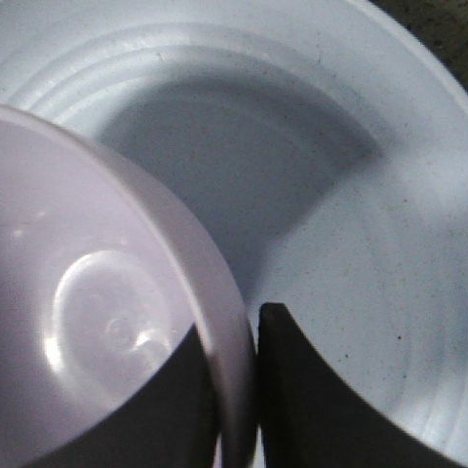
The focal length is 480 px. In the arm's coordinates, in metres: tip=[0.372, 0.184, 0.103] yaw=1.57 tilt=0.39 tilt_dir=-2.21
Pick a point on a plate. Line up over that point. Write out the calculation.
Plate: pixel (353, 187)
Spot straight below the gripper: (280, 298)
Error right in the picture ≈ 0.021 m
Error up in the picture ≈ 0.036 m
Picture right, in the arm's axes = (cos(yaw), sin(yaw)) = (cos(1.57), sin(1.57)) = (0.001, 1.000)
Picture up, in the arm's axes = (-sin(yaw), cos(yaw)) = (-1.000, 0.001)
Move = error right × picture right + error up × picture up = 0.021 × (0.001, 1.000) + 0.036 × (-1.000, 0.001) = (-0.036, 0.021) m
Goal = tip + move = (0.372, 0.184) + (-0.036, 0.021) = (0.336, 0.205) m
Distance to move = √((-0.036)² + 0.021²) = 0.042 m
Lined up before the move (within 0.02 m)? 0.042 ≥ 0.02, so no
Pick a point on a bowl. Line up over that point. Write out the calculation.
Bowl: pixel (75, 272)
Spot straight below the gripper: (280, 298)
Error right in the picture ≈ -0.068 m
Error up in the picture ≈ 0.004 m
Picture right, in the arm's axes = (cos(yaw), sin(yaw)) = (cos(1.57), sin(1.57)) = (0.001, 1.000)
Picture up, in the arm's axes = (-sin(yaw), cos(yaw)) = (-1.000, 0.001)
Move = error right × picture right + error up × picture up = -0.068 × (0.001, 1.000) + 0.004 × (-1.000, 0.001) = (-0.004, -0.068) m
Goal = tip + move = (0.372, 0.184) + (-0.004, -0.068) = (0.368, 0.116) m
Distance to move = √((-0.004)² + (-0.068)²) = 0.068 m
Lined up before the move (within 0.02 m)? 0.068 ≥ 0.02, so no
